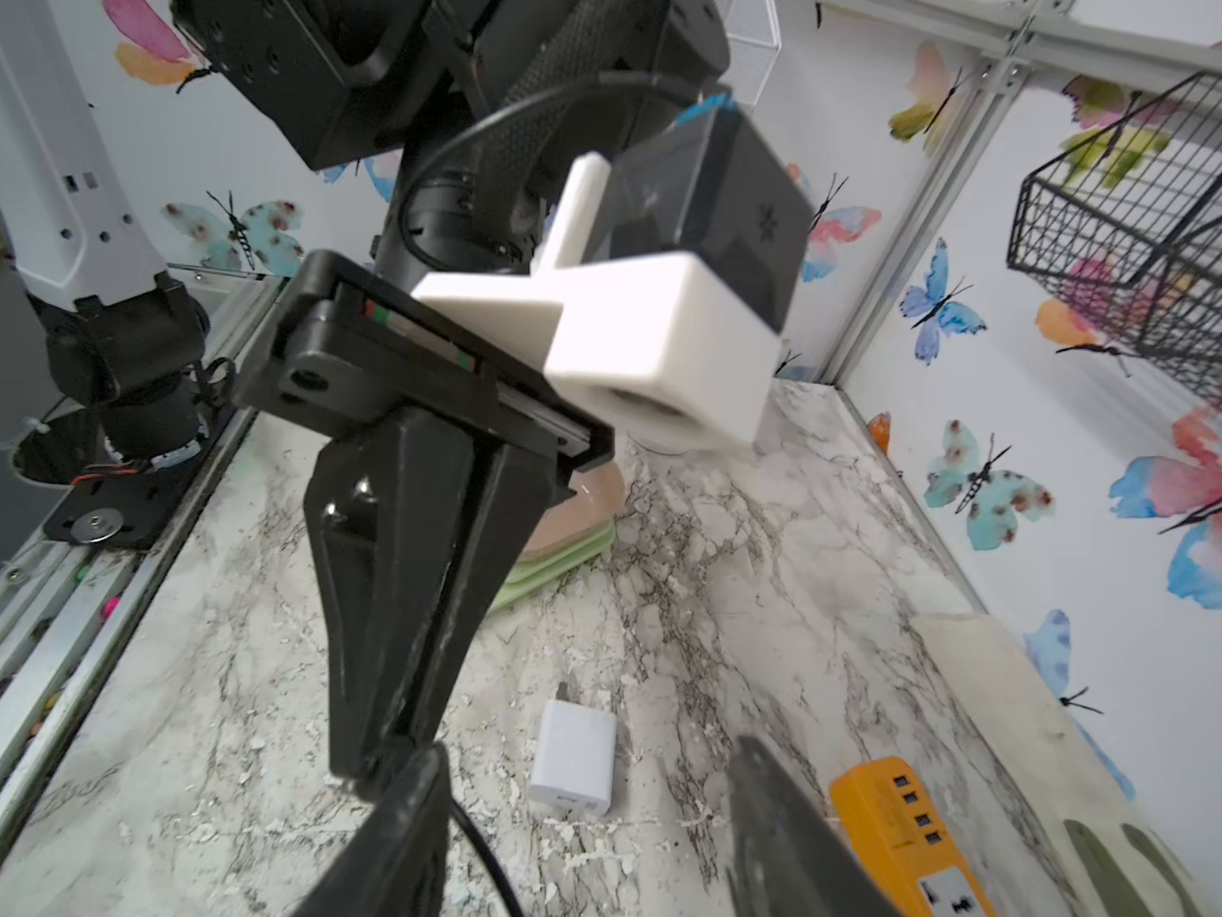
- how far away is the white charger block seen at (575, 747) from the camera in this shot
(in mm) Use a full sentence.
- Along the camera's viewing axis, the white charger block seen at (575, 747) is 329mm out.
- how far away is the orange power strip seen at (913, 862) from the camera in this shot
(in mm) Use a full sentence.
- Along the camera's viewing axis, the orange power strip seen at (913, 862) is 320mm out.
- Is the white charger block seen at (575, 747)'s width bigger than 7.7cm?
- no
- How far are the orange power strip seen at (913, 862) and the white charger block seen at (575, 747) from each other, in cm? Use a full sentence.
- The segment joining the orange power strip seen at (913, 862) and the white charger block seen at (575, 747) has a length of 21cm.
